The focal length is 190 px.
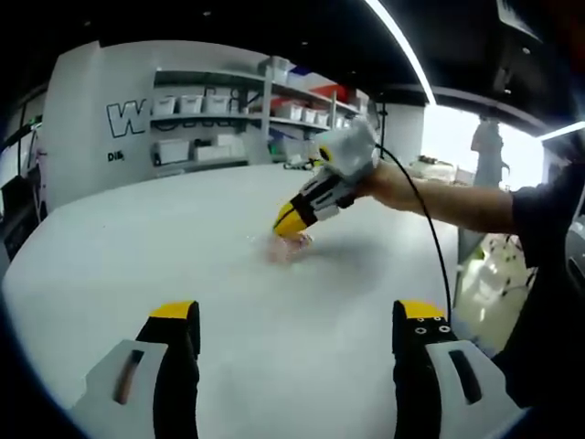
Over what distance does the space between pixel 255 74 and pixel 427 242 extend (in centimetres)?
336.8

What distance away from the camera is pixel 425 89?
274.4cm

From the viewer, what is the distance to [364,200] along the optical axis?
608 mm

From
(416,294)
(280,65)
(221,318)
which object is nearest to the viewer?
(221,318)

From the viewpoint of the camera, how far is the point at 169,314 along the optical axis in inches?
3.20

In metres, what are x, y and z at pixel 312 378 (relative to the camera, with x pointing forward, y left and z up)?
(0.120, -0.013, -0.131)

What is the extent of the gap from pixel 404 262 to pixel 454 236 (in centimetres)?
25.6

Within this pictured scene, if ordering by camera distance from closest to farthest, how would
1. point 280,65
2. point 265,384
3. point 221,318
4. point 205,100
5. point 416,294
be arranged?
1. point 265,384
2. point 221,318
3. point 416,294
4. point 205,100
5. point 280,65

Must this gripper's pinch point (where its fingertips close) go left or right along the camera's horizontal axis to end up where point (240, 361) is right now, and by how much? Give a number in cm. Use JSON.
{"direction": "left", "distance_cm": 4.6}

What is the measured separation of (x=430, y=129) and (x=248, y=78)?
4.436 metres

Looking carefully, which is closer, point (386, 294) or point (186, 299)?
point (186, 299)

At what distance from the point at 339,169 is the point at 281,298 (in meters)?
0.182

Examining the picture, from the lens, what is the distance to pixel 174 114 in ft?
5.212

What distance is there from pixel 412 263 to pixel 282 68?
3.000 metres

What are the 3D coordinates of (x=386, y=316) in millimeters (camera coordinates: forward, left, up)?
(183, -102, -110)

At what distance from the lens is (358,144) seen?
231 millimetres

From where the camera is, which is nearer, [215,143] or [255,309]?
[255,309]

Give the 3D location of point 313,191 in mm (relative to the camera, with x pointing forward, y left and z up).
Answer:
(307, -26, 46)

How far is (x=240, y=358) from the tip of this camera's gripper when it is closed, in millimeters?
86

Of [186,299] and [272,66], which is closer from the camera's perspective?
[186,299]

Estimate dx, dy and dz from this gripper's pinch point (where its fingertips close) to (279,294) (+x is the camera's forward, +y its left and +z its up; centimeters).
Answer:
(9.3, 1.8, -3.8)

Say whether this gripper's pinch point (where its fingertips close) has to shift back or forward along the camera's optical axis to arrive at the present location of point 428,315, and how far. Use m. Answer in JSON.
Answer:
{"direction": "back", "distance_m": 0.046}

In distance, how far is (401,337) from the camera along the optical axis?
0.223ft

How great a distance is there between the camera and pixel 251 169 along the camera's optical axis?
1.122 m

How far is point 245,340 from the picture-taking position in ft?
0.502

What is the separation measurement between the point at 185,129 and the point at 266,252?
2.842 metres

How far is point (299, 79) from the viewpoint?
245.1 cm
